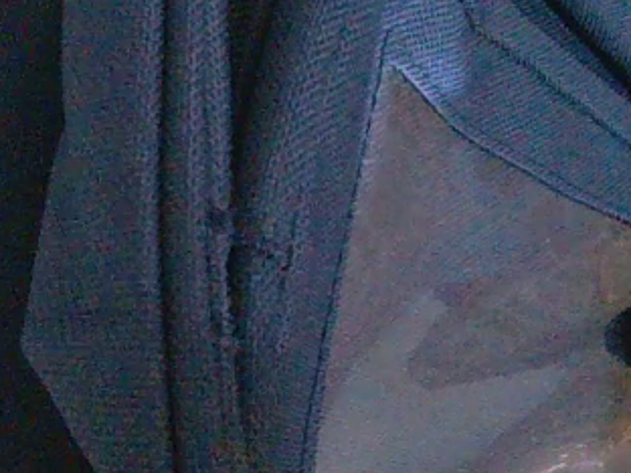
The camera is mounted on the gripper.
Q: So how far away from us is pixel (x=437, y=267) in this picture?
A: 6.1 inches
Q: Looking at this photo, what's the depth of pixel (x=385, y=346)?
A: 5.8 inches
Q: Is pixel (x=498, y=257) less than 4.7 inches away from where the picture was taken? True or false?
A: false
